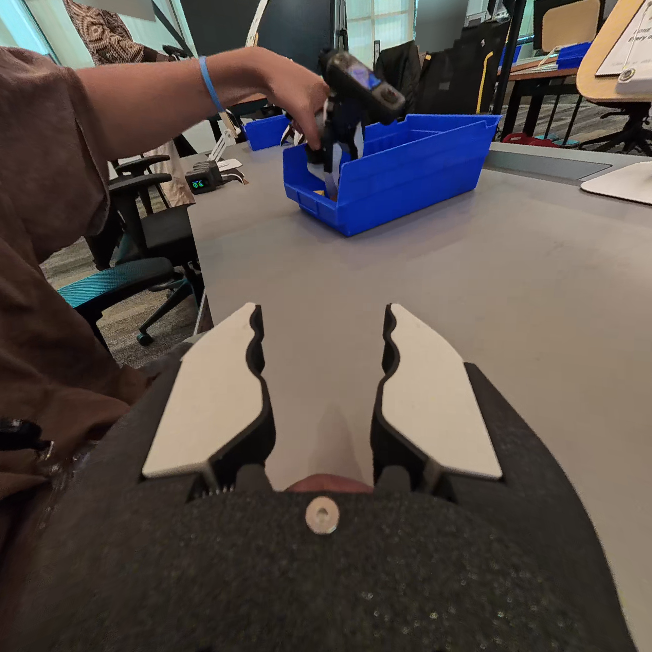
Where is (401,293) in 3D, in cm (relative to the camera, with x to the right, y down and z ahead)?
(8.3, -3.5, 29.8)

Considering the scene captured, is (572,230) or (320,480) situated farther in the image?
(572,230)

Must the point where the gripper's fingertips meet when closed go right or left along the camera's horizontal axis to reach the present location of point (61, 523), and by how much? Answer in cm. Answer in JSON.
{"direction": "left", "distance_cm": 4.8}

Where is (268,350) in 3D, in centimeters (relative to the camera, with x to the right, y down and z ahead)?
(-5.6, 2.4, 26.6)

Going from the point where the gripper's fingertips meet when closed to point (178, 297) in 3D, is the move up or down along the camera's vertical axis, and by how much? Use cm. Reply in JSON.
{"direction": "up", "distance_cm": 13.7}

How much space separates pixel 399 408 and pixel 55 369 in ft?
1.111

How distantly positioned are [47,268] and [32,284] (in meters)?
3.100

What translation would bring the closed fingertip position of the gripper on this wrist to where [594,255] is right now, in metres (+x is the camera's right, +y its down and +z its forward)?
(0.291, -0.067, 0.153)

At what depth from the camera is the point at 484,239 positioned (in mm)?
356

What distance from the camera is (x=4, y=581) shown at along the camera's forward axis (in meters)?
0.153

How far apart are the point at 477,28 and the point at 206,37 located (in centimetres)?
272.1

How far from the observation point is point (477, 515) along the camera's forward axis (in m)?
0.053

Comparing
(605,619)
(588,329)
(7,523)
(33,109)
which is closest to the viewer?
(605,619)

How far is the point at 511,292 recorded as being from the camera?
273 mm

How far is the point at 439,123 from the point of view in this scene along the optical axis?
1.648 feet

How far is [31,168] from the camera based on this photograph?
285 millimetres

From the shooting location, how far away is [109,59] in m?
1.379

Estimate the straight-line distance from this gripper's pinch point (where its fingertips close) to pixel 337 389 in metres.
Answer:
0.099

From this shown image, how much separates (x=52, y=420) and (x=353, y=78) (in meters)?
0.492

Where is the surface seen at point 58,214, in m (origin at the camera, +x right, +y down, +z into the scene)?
(-0.309, -0.128, 0.316)

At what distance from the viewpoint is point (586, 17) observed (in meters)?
1.737

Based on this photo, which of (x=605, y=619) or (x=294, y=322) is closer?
(x=605, y=619)

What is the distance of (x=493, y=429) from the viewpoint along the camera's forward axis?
2.72 inches

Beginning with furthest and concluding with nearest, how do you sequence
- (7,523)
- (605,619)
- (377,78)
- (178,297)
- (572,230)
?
(178,297) > (377,78) > (572,230) > (7,523) > (605,619)

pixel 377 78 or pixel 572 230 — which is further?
pixel 377 78

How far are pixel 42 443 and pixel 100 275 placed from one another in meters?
0.308

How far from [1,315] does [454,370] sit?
1.118ft
